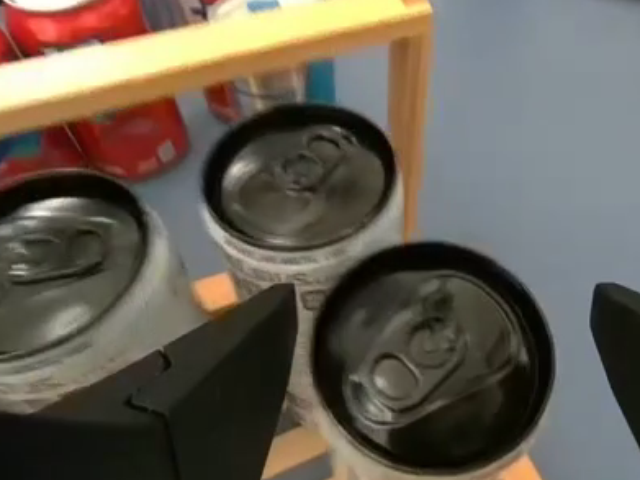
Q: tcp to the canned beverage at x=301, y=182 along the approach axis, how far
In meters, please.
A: 0.04 m or so.
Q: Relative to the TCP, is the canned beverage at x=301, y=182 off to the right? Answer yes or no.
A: No
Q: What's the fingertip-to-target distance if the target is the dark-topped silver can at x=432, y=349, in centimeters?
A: 1 cm away.
